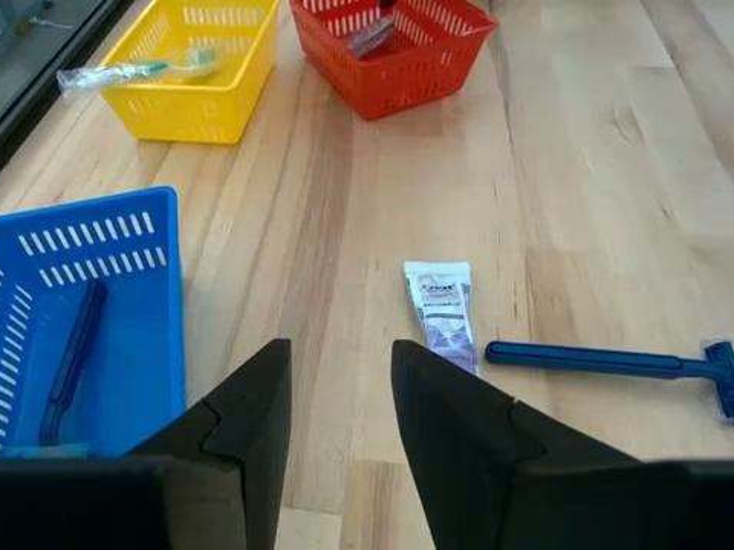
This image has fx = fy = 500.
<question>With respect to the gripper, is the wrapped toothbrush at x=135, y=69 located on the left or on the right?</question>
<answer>left</answer>
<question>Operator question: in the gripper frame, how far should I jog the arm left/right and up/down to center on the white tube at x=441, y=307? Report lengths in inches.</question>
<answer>right: 2.5 / down: 1.9</answer>
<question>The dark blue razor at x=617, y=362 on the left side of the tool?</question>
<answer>Nope</answer>
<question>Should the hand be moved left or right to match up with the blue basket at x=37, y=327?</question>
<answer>left</answer>
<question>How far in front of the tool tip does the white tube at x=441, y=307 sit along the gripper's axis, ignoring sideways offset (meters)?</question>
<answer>0.142</answer>
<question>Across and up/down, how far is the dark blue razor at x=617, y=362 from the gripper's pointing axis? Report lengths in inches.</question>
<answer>right: 5.6 / down: 2.5</answer>
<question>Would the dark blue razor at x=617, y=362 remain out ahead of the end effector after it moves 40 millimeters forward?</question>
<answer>Yep</answer>
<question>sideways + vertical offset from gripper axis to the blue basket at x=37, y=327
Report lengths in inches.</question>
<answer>left: 6.4 / down: 2.7</answer>
